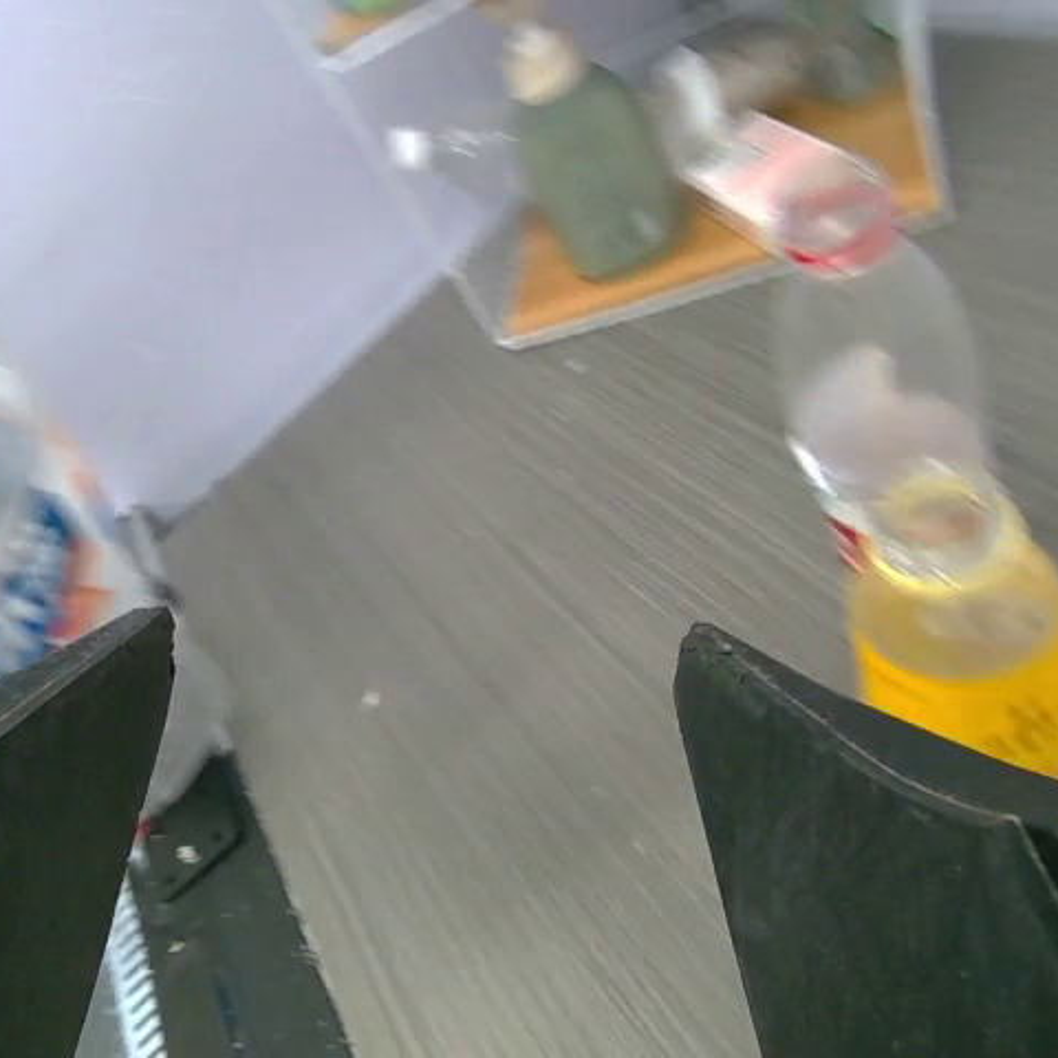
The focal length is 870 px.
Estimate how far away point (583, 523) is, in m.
0.525
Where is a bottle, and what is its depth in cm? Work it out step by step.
Pixel: (605, 188)
Edges: (523, 173), (647, 115)
Apparent size = sqrt((647 - 523)^2 + (173 - 115)^2) = 137 px
Actual size: about 8.4 cm
Distance from the camera = focal length * actual size / apparent size = 870 * 8.4 / 137 = 53.3 cm
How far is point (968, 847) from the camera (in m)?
0.066
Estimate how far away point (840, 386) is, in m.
0.281
